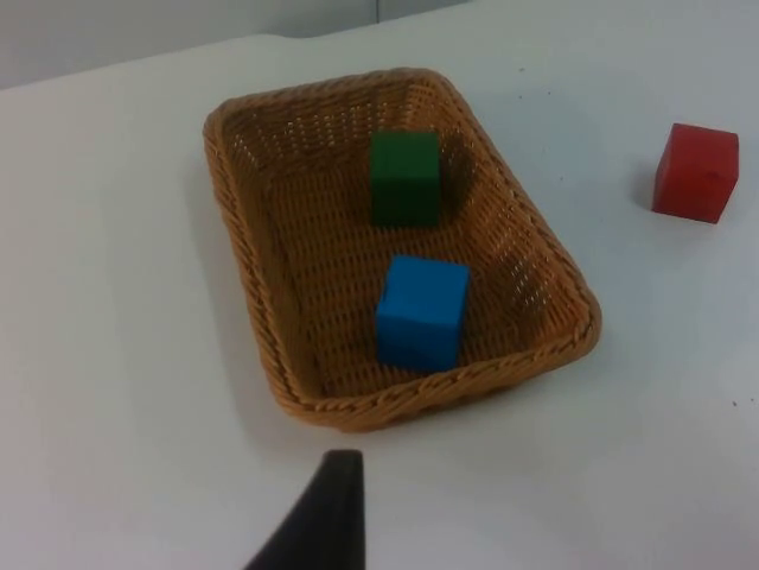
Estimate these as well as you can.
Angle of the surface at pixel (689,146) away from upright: 86°
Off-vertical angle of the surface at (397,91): 14°
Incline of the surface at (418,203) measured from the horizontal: 88°
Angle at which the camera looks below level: 49°
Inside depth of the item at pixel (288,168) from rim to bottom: 5.5 cm
